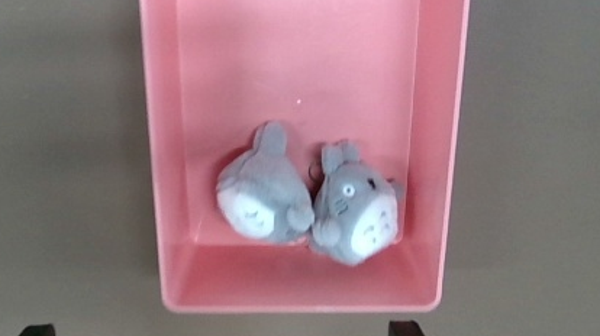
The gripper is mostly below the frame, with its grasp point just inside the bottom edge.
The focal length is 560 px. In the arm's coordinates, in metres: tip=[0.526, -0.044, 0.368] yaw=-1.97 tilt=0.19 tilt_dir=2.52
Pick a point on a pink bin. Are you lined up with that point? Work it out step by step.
Pink bin: pixel (322, 28)
Where the gripper would land: (260, 73)
Error right in the image ≈ 0.057 m
Error up in the image ≈ 0.042 m
Image right, in the arm's axes = (cos(yaw), sin(yaw)) = (cos(-1.97), sin(-1.97)) = (-0.389, -0.921)
Image up, in the arm's axes = (-sin(yaw), cos(yaw)) = (0.921, -0.389)
Move = error right × image right + error up × image up = 0.057 × (-0.389, -0.921) + 0.042 × (0.921, -0.389) = (0.017, -0.069) m
New position = tip + move = (0.526, -0.044) + (0.017, -0.069) = (0.543, -0.113) m
Length of the move = √(0.017² + (-0.069)²) = 0.071 m
Lined up (within 0.02 m)? 0.071 ≥ 0.02, so no
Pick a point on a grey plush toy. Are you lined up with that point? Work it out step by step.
Grey plush toy: pixel (264, 202)
Where the gripper would land: (260, 73)
Error right in the image ≈ 0.004 m
Error up in the image ≈ -0.097 m
Image right, in the arm's axes = (cos(yaw), sin(yaw)) = (cos(-1.97), sin(-1.97)) = (-0.389, -0.921)
Image up, in the arm's axes = (-sin(yaw), cos(yaw)) = (0.921, -0.389)
Move = error right × image right + error up × image up = 0.004 × (-0.389, -0.921) + (-0.097) × (0.921, -0.389) = (-0.091, 0.034) m
New position = tip + move = (0.526, -0.044) + (-0.091, 0.034) = (0.435, -0.010) m
Length of the move = √((-0.091)² + 0.034²) = 0.097 m
Lined up (within 0.02 m)? 0.097 ≥ 0.02, so no
